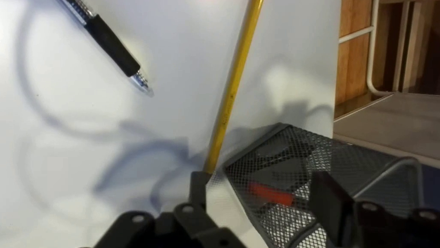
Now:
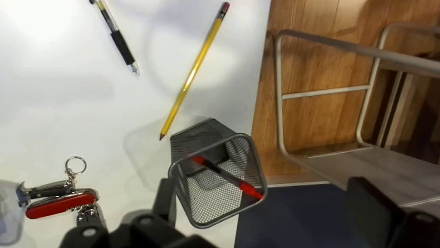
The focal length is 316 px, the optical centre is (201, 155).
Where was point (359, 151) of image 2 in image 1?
[379, 102]
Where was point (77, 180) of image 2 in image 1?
out of view
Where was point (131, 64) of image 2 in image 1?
[137, 74]
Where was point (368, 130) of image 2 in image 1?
[379, 76]
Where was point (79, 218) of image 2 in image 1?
out of view
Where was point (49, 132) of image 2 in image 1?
[24, 225]
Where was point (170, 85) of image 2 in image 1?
[206, 92]
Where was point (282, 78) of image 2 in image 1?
hidden
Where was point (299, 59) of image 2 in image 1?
hidden
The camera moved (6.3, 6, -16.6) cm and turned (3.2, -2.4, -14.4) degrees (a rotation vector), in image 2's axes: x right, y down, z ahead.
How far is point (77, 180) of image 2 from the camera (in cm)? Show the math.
Match in image 1: out of view, so can't triangulate
Estimated depth ~ 43.0 cm
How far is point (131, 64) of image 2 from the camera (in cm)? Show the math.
Match in image 1: (137, 74)
Lens distortion: small
Without the rotation = (137, 74) rotated by (-3.2, 2.4, 14.4) degrees = (171, 81)
Disparity in x = 171 - 131 = 40 px
Pixels from centre = 171 - 201 = -30 px
Depth = (focal length * move right - pixels from centre * move ahead) / disparity = (316 * 6.3 - (-30) * (-16.6)) / 40 = (1990.8 - 498) / 40 = 1492.8 / 40 = 37.3 cm
